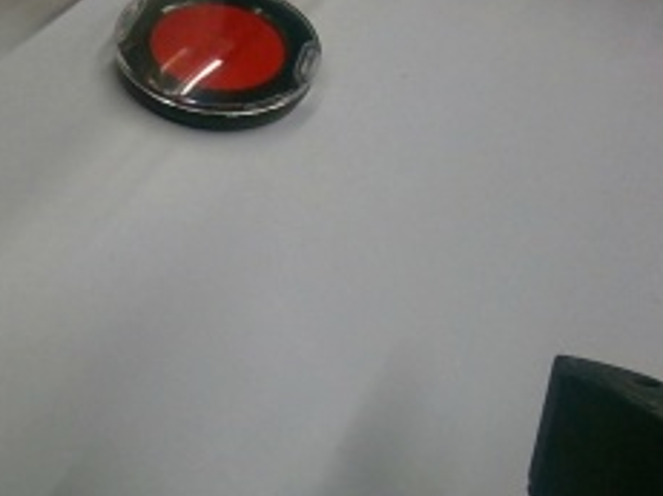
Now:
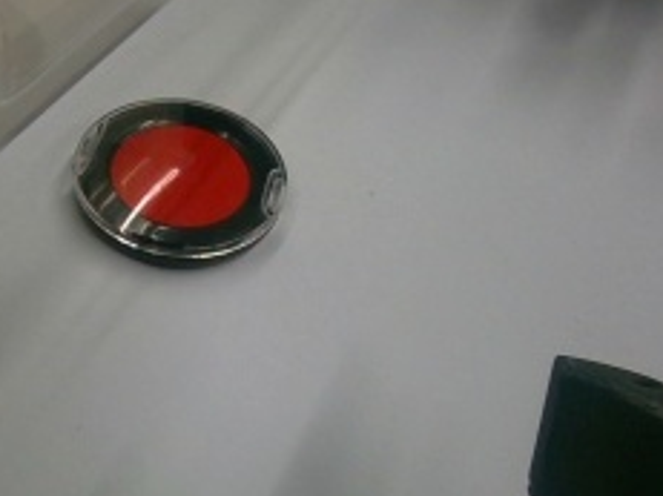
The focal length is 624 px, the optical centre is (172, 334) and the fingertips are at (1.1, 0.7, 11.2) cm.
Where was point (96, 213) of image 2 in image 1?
[135, 77]
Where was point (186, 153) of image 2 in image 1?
[223, 28]
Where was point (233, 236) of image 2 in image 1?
[266, 96]
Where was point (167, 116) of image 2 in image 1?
out of view
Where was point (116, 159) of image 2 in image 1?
[155, 33]
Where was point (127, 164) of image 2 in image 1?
[167, 38]
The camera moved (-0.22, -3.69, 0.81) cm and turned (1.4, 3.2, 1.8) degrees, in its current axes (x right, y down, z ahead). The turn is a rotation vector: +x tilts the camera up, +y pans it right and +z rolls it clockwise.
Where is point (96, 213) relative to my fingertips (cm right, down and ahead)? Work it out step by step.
Match in image 1: (135, 77)
Lens distortion: small
With the camera's turn undone = (135, 77) rotated by (-1.4, -3.2, -1.8) degrees = (93, 95)
Parallax in y = 95 - 213 = -118 px
Pixels from centre = 95 - 334 = -239 px
Depth = (focal length * move down - pixels from centre * move ahead) / parallax = (624 * (-3.69) - (-239) * 0.81) / (-118) = (-2302.56 - (-193.59)) / (-118) = -2108.97 / (-118) = 17.9 cm
Right of the camera = (x - centre x) * depth / focal length = (96 - 172) * 17.9 / 624 = -2.2 cm
Down from the camera = (y - centre y) * depth / focal length = (213 - 334) * 17.9 / 624 = -3.5 cm
From the fingertips = (right, down, depth) - fingertips = (-2.2, -3.5, 17.9) - (1.1, 0.7, 11.2) = (-3.3, -4.2, 6.7) cm
Between the fingers? no
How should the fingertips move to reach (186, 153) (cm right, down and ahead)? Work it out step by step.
Match in image 1: (223, 28)
Lens distortion: small
With the camera's turn undone = (223, 28) rotated by (-1.4, -3.2, -1.8) degrees = (178, 47)
Parallax in y = 47 - 153 = -106 px
Pixels from centre = 47 - 334 = -287 px
Depth = (focal length * move down - pixels from centre * move ahead) / parallax = (624 * (-3.69) - (-287) * 0.81) / (-106) = (-2302.56 - (-232.47)) / (-106) = -2070.09 / (-106) = 19.5 cm
Right of the camera = (x - centre x) * depth / focal length = (186 - 172) * 19.5 / 624 = 0.4 cm
Down from the camera = (y - centre y) * depth / focal length = (153 - 334) * 19.5 / 624 = -5.7 cm
From the fingertips = (right, down, depth) - fingertips = (0.4, -5.7, 19.5) - (1.1, 0.7, 11.2) = (-0.7, -6.4, 8.3) cm
Between the fingers? no
